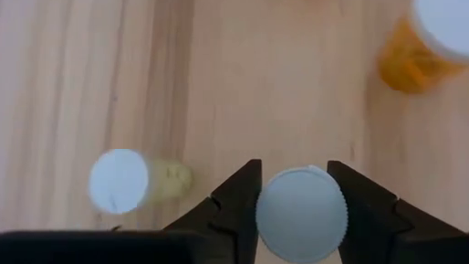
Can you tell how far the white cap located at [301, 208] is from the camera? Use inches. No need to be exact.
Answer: 3 in
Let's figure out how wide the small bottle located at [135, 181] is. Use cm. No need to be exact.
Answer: 2 cm
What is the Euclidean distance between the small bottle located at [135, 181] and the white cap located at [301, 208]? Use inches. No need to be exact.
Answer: 3 in
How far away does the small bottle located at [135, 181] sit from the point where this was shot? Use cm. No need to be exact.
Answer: 12 cm
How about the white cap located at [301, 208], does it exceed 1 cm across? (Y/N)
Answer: Y
